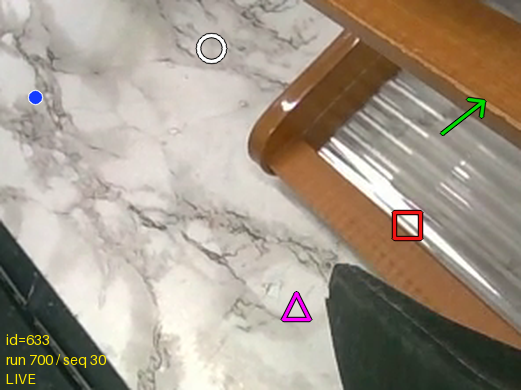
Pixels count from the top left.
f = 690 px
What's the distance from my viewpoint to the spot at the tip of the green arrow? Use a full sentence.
The scene depth at the spot at the tip of the green arrow is 15.1 centimetres.
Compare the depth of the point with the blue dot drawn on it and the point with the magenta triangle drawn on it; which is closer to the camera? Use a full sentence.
Checking the point with the blue dot drawn on it against the point with the magenta triangle drawn on it, the one with less depth is the point with the magenta triangle drawn on it.
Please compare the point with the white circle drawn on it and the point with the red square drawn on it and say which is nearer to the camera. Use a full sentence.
Between the point with the white circle drawn on it and the point with the red square drawn on it, the one more in the foreground is the point with the red square drawn on it.
